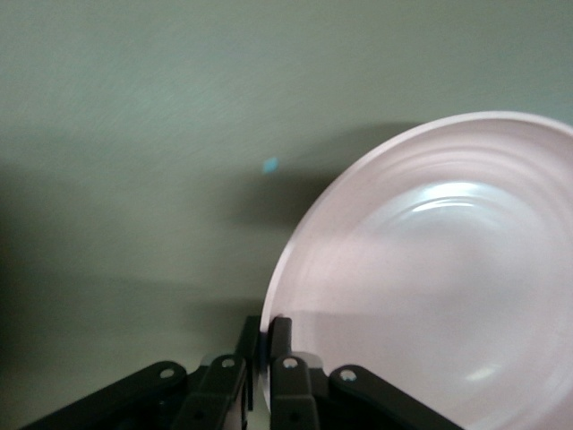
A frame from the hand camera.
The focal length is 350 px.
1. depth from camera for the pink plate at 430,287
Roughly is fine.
7 in
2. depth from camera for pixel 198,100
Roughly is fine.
7 in
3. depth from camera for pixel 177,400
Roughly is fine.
4 in
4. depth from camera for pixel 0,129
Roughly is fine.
7 in
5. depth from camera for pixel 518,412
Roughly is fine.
7 in
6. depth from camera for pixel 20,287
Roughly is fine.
8 in
